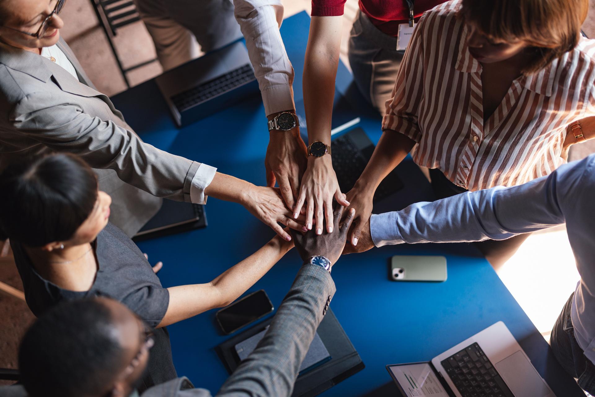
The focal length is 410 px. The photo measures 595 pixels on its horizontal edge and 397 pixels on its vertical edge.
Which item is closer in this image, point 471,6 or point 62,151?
point 471,6

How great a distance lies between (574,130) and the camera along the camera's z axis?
1310 millimetres

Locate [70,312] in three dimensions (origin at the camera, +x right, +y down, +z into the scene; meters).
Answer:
(-0.41, 0.20, 0.74)

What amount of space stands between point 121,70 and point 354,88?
196 centimetres

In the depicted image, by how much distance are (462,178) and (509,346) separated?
0.56 meters

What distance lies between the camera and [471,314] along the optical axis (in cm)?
143

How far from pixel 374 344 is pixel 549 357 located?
0.55 m

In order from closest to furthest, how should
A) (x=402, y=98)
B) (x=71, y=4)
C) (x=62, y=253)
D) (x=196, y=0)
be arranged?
(x=62, y=253) → (x=402, y=98) → (x=196, y=0) → (x=71, y=4)

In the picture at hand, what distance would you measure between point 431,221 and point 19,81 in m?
1.31

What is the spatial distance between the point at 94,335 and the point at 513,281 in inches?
78.5

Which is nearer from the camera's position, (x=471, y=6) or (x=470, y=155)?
(x=471, y=6)

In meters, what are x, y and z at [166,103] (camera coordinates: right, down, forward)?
(-0.63, -0.45, 1.96)

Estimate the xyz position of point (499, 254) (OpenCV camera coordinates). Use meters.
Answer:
(0.79, 0.22, 1.61)

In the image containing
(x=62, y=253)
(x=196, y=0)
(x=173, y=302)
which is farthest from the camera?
(x=196, y=0)

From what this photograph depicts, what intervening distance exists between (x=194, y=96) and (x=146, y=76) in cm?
183

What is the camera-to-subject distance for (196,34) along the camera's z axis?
2439 millimetres

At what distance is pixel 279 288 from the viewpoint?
5.05 feet

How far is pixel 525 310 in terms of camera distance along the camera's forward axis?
216cm

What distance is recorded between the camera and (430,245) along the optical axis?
1554mm

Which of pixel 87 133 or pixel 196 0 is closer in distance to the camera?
pixel 87 133

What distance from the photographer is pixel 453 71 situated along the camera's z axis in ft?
3.98

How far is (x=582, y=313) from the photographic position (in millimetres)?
1178

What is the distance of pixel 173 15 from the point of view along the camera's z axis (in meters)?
2.33
